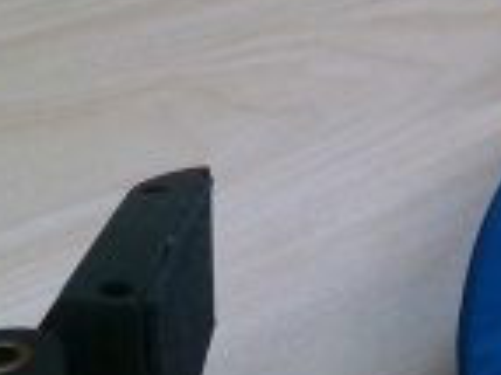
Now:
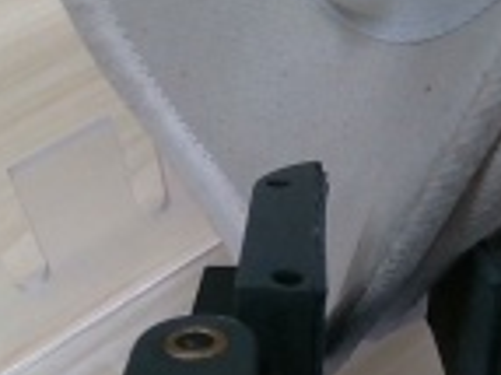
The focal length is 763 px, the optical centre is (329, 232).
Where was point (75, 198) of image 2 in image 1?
out of view
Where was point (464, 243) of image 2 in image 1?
on the gripper
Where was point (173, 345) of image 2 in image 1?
on the gripper
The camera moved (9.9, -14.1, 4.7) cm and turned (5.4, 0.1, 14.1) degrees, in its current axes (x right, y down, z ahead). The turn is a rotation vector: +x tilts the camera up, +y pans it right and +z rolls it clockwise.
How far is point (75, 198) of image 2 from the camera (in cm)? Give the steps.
In image 1: out of view, so can't triangulate
Depth by eye ≈ 20.1 cm
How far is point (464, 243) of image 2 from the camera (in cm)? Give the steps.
In image 1: it moves with the camera, so can't triangulate
Depth by eye ≈ 9.0 cm
